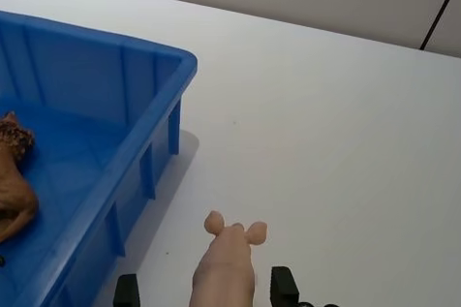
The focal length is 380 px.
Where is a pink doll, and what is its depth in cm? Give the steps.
Pixel: (226, 265)
Edge pixels: (192, 286), (252, 299)
Apparent size = √((252 − 192)² + (299 − 286)²) = 61 px
Actual size ≈ 2.7 cm
Depth = focal length × actual size ÷ apparent size = 380 × 2.7 ÷ 61 = 16.8 cm
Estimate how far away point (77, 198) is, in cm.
24.9
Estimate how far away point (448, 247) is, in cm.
24.6
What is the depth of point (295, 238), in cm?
24.3
